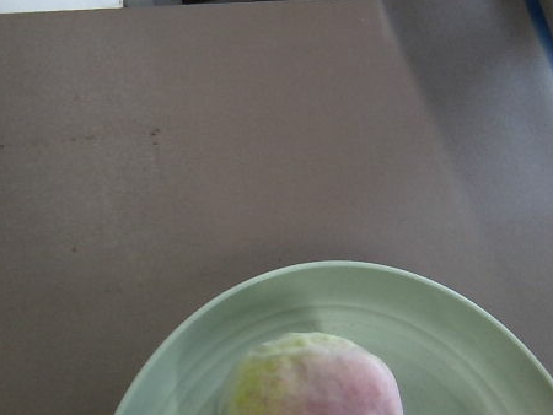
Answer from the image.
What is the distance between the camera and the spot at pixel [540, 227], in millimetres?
About 342 mm.
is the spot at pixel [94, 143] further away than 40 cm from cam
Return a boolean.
false
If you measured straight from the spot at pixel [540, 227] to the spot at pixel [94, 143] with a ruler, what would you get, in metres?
0.26 m
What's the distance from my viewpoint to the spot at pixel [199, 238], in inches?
Around 11 in.
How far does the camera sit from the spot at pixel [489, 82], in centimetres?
That's 38 cm.
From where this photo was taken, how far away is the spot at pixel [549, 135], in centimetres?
The camera is 37 cm from the spot at pixel [549, 135].
